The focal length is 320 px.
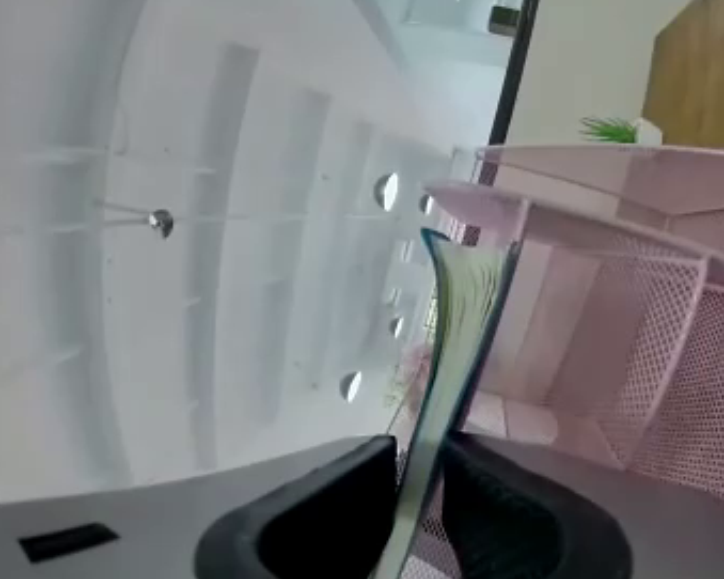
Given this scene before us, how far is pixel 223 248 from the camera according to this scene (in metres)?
3.54

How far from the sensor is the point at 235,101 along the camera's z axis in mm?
2992

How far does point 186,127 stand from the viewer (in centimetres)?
263.6

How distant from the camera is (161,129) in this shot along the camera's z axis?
2396 mm

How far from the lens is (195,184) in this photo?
2.98 meters

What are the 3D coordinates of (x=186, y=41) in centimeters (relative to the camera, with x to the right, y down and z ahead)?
(-155.8, -203.5, 219.3)

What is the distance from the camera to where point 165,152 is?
2542mm

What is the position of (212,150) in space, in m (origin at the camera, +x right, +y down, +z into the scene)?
(-1.528, -1.358, 3.002)

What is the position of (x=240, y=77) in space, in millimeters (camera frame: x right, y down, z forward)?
(-1309, -2120, 2896)

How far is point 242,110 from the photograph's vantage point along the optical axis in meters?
3.10

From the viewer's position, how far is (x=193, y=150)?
2806 millimetres

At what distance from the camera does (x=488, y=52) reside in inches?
97.66
